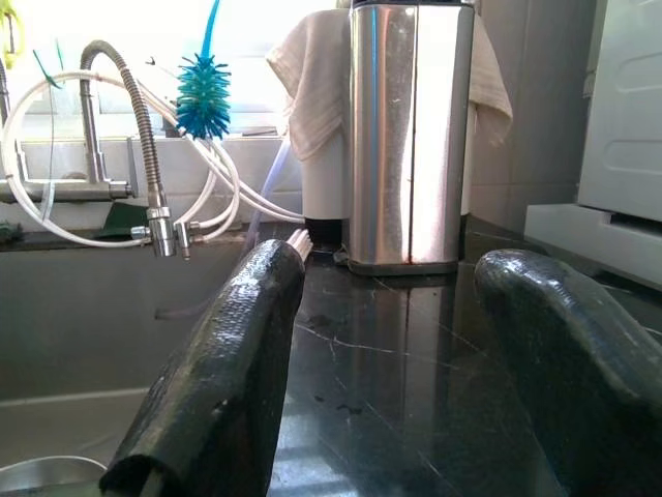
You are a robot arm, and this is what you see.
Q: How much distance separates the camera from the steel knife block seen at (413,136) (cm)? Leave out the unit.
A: 35.0
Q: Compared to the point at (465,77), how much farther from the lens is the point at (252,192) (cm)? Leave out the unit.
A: 16.8
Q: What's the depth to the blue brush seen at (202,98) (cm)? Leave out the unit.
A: 41.9
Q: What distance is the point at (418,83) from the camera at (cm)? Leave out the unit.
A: 34.2
